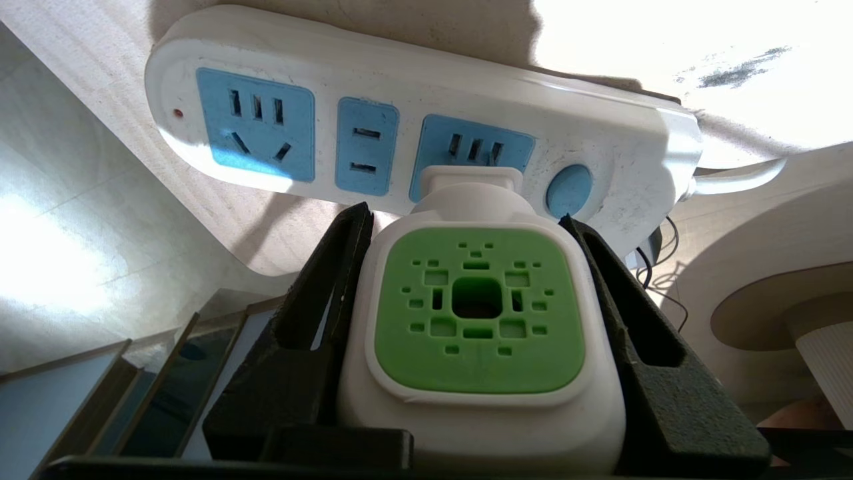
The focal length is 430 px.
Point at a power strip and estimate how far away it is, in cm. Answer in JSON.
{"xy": [306, 109], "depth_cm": 13.9}
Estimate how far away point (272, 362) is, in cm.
7.6
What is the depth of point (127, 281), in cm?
161.1
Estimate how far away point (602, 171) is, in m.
0.146
